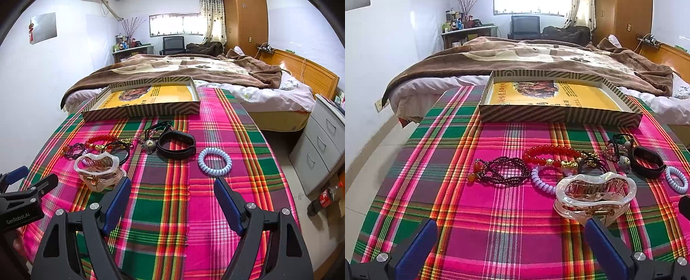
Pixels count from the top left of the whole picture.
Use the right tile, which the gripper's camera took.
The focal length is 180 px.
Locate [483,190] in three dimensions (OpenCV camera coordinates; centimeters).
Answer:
(-4.0, 5.7, 19.6)

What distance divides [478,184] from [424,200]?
0.070 m

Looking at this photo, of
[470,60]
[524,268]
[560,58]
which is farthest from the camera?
[560,58]

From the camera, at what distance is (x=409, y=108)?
0.663 m

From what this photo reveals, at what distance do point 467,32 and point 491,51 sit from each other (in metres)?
1.765

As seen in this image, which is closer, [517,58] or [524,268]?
[524,268]

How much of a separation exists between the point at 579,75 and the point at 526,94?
0.198 metres

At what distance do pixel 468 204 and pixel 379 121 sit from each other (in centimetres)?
149.1

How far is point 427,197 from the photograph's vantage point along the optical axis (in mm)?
185

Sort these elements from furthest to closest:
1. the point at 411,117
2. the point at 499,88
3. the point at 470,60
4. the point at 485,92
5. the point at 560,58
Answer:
the point at 560,58, the point at 470,60, the point at 411,117, the point at 499,88, the point at 485,92

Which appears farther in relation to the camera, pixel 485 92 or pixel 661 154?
pixel 485 92

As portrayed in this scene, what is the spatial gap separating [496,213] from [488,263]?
0.180ft

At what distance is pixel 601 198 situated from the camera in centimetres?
17.6

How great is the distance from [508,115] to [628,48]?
7.171 ft

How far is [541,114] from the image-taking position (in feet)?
0.990

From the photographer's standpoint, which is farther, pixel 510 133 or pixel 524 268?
pixel 510 133

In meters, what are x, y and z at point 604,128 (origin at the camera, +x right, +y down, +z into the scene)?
(0.163, -0.027, 0.307)

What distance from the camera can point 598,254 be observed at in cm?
7.7

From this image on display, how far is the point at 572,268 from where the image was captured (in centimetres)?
12.3

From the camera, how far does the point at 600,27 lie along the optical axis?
1939 millimetres

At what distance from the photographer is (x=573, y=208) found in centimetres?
15.2

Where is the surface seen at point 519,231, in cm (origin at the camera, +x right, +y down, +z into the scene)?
(0.3, 8.9, 15.6)

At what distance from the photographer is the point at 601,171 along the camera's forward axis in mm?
222
